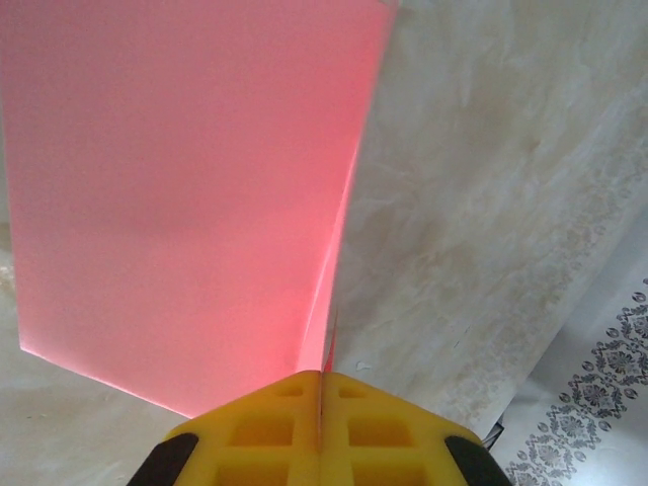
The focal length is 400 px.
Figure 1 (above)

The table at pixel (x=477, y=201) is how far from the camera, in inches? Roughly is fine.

In camera coordinates, the table at pixel (x=477, y=201) has a depth of 8 in.

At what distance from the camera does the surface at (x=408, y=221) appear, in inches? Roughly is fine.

The estimated depth of the surface at (x=408, y=221) from the camera is 7 in.

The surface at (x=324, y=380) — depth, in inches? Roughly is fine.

The camera sees the surface at (x=324, y=380) at a depth of 3 in.

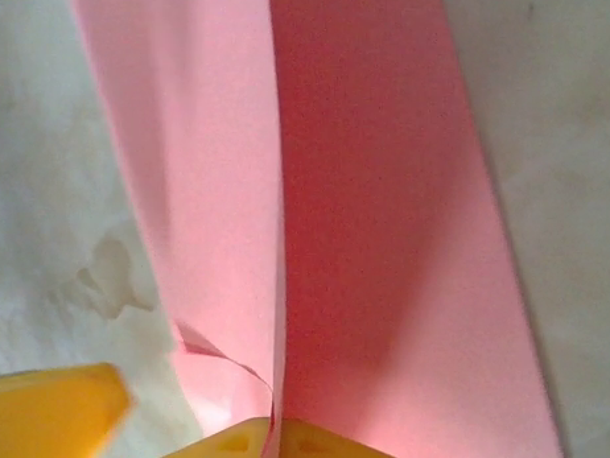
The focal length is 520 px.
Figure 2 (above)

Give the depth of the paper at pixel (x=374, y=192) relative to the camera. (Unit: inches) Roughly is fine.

The range from the camera to the paper at pixel (x=374, y=192) is 4 in.

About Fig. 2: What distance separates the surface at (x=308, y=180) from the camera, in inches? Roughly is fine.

The depth at the surface at (x=308, y=180) is 4 in.

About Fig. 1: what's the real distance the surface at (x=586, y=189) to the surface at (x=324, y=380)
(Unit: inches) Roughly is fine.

The distance from the surface at (x=586, y=189) to the surface at (x=324, y=380) is 13 in.

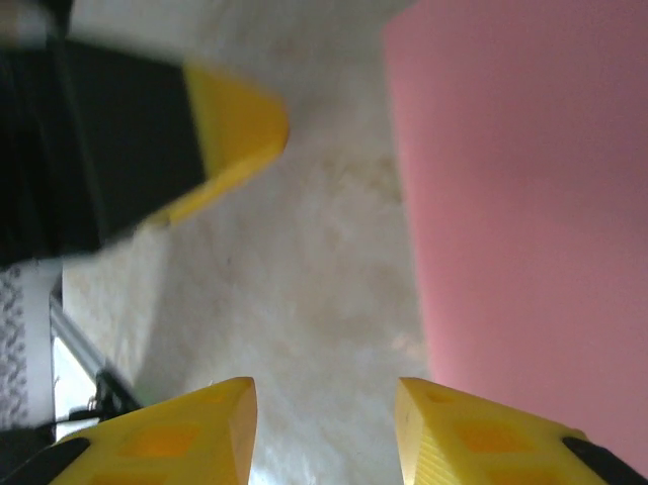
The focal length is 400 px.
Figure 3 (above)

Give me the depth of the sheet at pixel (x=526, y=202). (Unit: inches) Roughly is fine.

The range from the camera to the sheet at pixel (x=526, y=202) is 6 in.

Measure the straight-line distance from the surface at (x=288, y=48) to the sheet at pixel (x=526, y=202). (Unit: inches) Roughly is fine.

The surface at (x=288, y=48) and the sheet at pixel (x=526, y=202) sit about 6 in from each other.

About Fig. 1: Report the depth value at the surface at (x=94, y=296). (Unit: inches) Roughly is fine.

Looking through the camera, the surface at (x=94, y=296) is about 4 in away.

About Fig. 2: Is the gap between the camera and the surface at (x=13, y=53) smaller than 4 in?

no

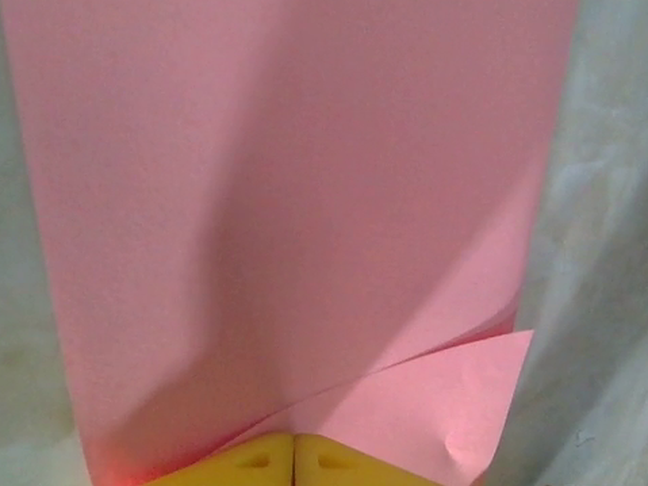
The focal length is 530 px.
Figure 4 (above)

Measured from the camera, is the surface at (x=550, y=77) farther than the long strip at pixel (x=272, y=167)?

yes

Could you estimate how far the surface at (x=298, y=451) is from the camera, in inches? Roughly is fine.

The range from the camera to the surface at (x=298, y=451) is 3 in.

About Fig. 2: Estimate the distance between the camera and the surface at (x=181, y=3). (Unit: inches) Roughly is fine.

Seen from the camera, the surface at (x=181, y=3) lies at a depth of 5 in.

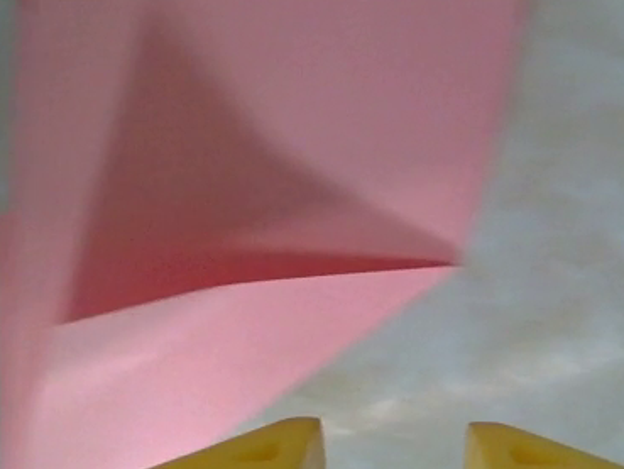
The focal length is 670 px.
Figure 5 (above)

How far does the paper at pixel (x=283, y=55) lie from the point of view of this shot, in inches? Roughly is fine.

The paper at pixel (x=283, y=55) is at a depth of 6 in.

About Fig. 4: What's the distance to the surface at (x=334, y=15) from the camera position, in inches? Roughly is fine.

In camera coordinates, the surface at (x=334, y=15) has a depth of 3 in.

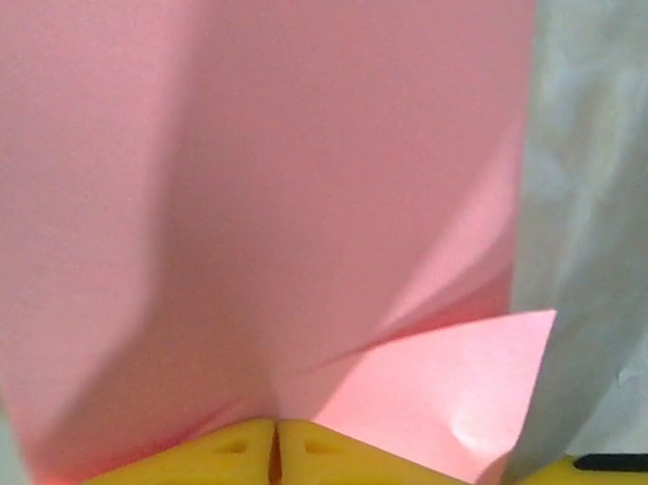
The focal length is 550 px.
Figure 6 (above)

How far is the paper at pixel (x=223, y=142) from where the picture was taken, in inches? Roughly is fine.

The distance from the camera to the paper at pixel (x=223, y=142) comes out to 3 in.

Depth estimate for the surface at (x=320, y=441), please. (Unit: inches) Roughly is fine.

The z-distance from the camera to the surface at (x=320, y=441) is 3 in.

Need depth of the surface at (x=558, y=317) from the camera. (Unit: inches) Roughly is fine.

The camera sees the surface at (x=558, y=317) at a depth of 6 in.

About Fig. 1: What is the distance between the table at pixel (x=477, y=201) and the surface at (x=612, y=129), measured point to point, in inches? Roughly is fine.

Taking depth into account, the table at pixel (x=477, y=201) and the surface at (x=612, y=129) are 6 in apart.

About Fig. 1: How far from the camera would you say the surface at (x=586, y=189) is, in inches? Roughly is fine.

Relative to the camera, the surface at (x=586, y=189) sits at a depth of 12 in.

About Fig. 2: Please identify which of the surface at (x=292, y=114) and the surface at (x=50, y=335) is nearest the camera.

Of the surface at (x=292, y=114) and the surface at (x=50, y=335), the shallower in depth is the surface at (x=292, y=114).

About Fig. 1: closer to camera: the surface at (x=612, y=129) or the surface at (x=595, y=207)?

Between the surface at (x=595, y=207) and the surface at (x=612, y=129), the nearer to the camera turns out to be the surface at (x=612, y=129).

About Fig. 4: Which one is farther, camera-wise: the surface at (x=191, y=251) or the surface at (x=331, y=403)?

Checking the surface at (x=191, y=251) against the surface at (x=331, y=403), the farther from the camera turns out to be the surface at (x=331, y=403).

